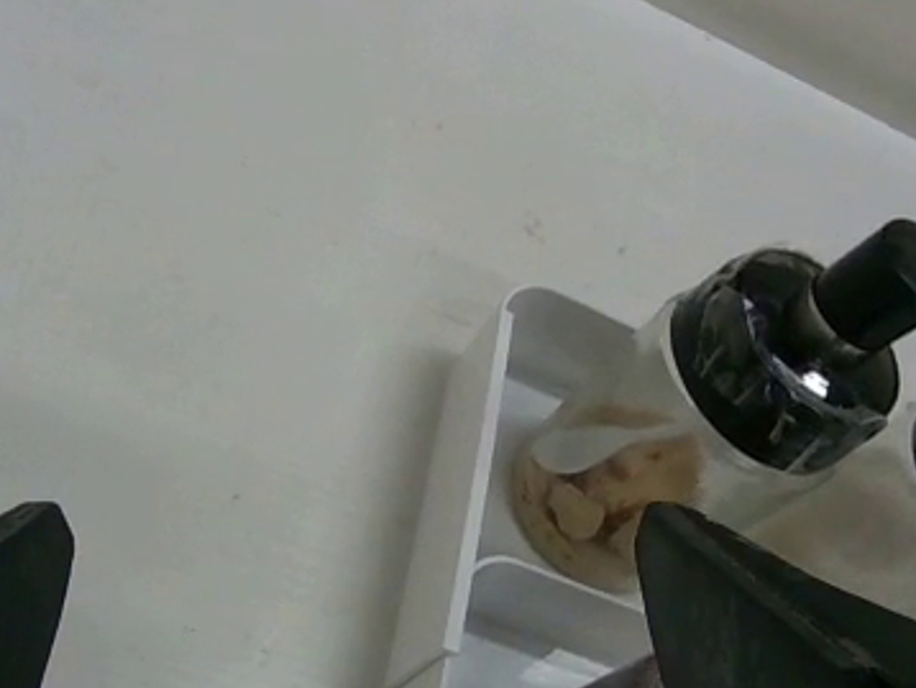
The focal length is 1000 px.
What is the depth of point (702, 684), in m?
0.120
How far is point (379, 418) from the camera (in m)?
0.330
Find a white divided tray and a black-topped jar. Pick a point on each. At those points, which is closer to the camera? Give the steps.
White divided tray: pixel (497, 638), depth ≈ 29.8 cm
Black-topped jar: pixel (761, 377), depth ≈ 24.4 cm
Compare the depths: 24.4 < 29.8
Answer: black-topped jar
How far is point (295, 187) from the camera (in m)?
0.368
